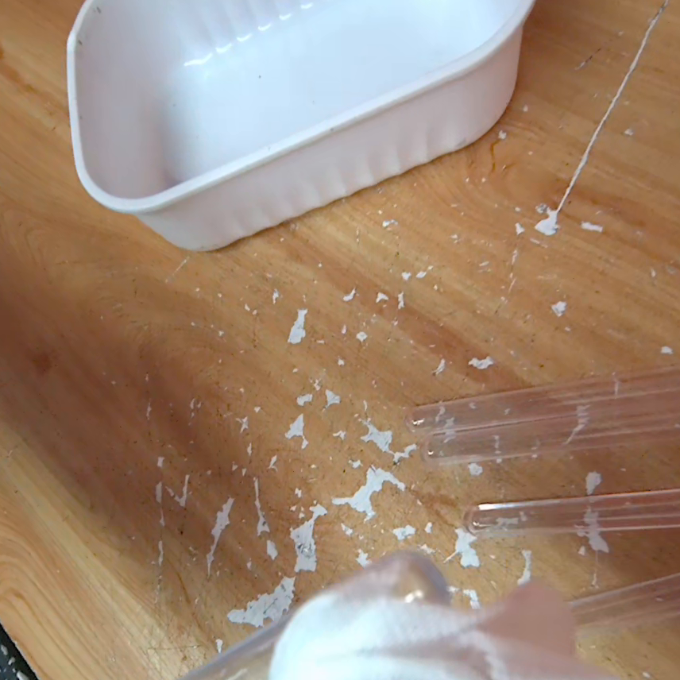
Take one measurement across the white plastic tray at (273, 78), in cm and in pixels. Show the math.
True size ≈ 24.0 cm
Edges: (69, 101), (508, 101)
Size in the image = 508 - 69 = 439 px
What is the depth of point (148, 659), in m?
0.278
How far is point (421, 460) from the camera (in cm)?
26.4
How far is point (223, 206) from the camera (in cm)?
28.2
